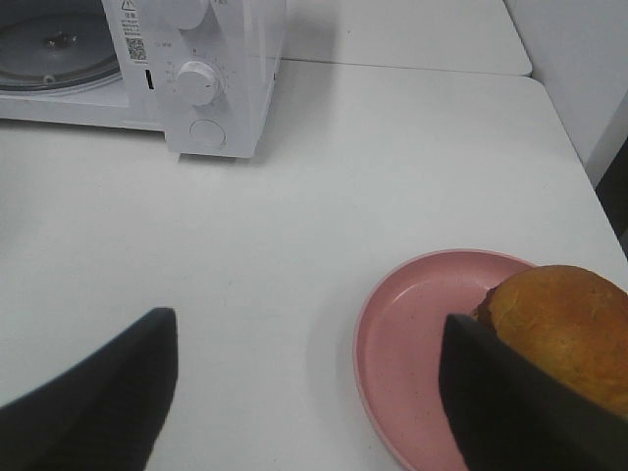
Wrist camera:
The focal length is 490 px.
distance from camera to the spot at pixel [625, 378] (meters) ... 0.282
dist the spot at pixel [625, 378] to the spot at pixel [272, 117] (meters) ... 0.448
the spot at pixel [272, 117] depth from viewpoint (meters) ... 0.601
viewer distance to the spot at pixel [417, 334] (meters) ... 0.392
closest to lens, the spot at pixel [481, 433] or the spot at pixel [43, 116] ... spot at pixel [481, 433]
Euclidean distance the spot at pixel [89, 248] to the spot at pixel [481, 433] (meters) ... 0.420
